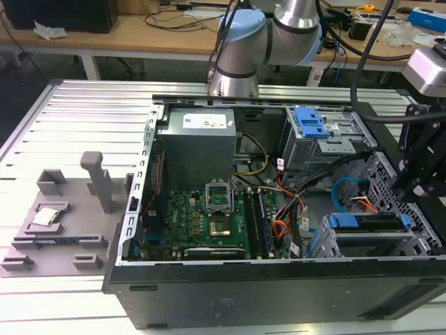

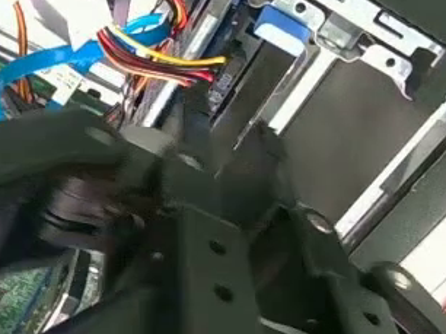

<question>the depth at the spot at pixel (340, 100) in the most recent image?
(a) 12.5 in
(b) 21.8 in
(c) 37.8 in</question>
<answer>a</answer>
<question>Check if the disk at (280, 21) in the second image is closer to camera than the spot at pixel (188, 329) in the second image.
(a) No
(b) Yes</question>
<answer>a</answer>
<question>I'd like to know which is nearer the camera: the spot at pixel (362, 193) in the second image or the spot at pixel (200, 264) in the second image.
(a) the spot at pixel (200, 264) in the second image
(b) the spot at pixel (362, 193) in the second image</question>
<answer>a</answer>
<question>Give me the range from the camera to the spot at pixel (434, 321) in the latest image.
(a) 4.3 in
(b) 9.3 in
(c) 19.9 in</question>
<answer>a</answer>
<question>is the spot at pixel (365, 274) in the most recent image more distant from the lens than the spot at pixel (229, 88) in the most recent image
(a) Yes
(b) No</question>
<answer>b</answer>
